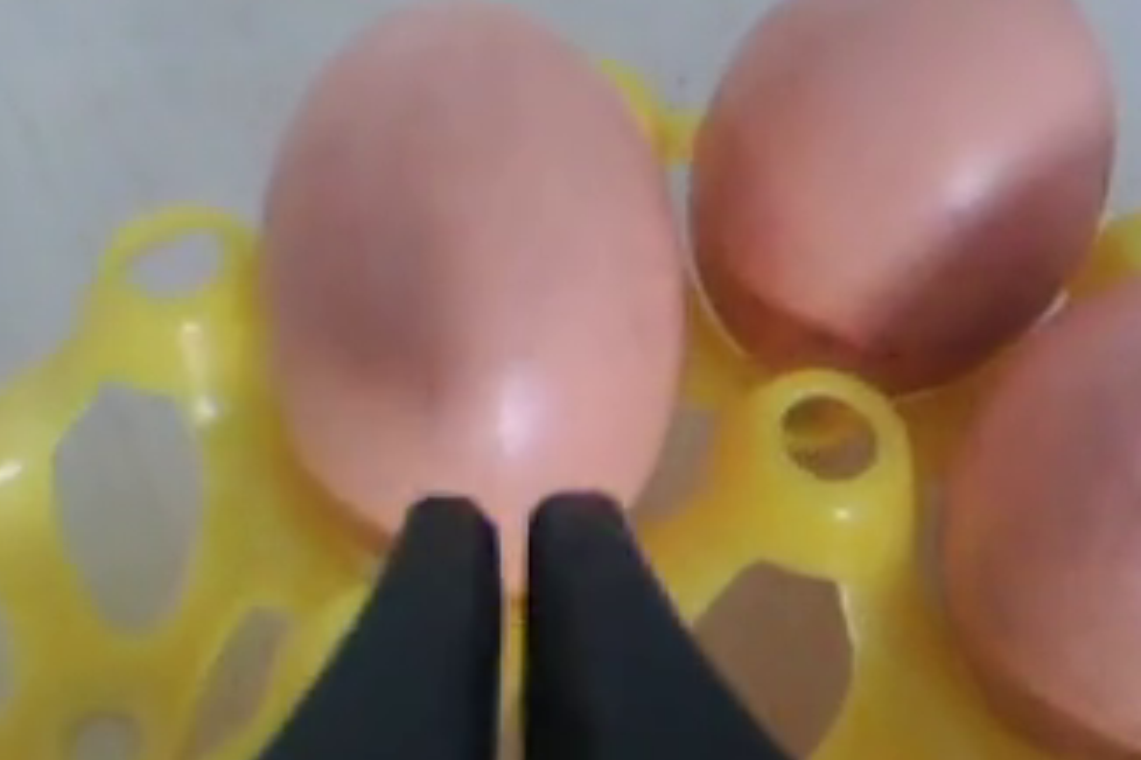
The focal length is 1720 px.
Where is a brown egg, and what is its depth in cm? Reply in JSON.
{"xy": [901, 166], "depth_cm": 17.3}
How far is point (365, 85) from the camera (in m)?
0.182
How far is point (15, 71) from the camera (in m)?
0.244
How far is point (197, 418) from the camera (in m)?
0.206
